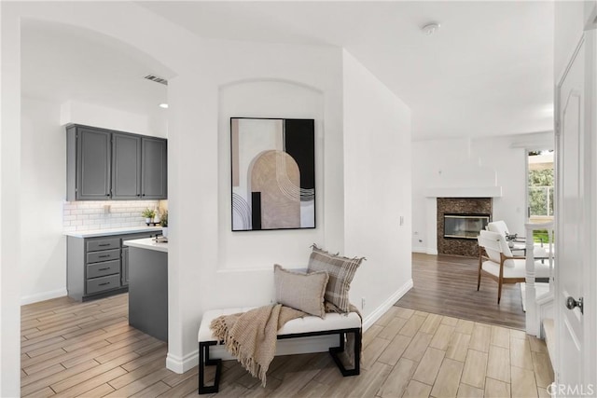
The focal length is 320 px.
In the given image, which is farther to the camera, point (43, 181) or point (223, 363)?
point (43, 181)

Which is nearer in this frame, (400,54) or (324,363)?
(324,363)

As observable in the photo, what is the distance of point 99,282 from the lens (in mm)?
4285

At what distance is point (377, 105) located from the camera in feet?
12.0

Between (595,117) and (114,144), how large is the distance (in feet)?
17.2

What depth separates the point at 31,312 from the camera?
378cm

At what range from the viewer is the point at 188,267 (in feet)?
8.29

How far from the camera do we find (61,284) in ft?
14.5

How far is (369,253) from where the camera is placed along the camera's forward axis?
3.39 metres

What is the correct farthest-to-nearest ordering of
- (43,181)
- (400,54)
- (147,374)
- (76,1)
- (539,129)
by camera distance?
(539,129) → (43,181) → (400,54) → (147,374) → (76,1)

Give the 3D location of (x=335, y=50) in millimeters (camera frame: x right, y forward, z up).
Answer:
(333, 2883, 1339)

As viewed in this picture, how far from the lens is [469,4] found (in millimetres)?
2270

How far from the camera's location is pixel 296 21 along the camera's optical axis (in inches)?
96.6

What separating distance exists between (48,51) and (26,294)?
3065 mm

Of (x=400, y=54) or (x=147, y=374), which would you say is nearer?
(x=147, y=374)

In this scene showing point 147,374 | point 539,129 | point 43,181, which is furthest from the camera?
point 539,129

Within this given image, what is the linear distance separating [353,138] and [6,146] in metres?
2.49

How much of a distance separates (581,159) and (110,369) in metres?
3.28

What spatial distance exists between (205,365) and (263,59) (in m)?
2.56

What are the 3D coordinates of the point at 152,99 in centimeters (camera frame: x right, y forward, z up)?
(-197, 430, 134)

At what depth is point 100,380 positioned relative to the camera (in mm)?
2332

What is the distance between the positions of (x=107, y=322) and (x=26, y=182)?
7.21 ft

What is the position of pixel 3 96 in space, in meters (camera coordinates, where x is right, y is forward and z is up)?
(-1.48, 1.61, 0.52)
